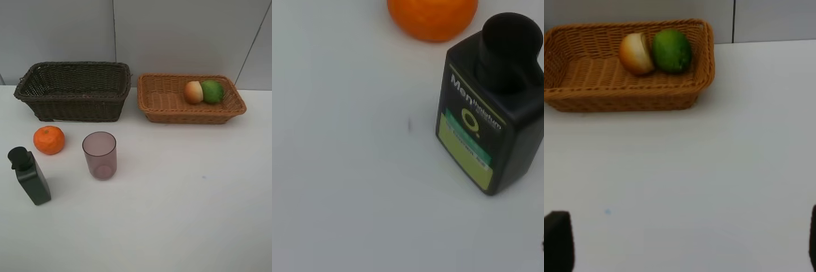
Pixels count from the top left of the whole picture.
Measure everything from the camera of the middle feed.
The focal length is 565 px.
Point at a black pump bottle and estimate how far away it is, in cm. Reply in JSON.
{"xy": [494, 101], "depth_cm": 31.7}
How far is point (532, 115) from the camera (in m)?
0.31
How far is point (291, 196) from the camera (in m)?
0.39
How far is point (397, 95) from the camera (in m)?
0.44
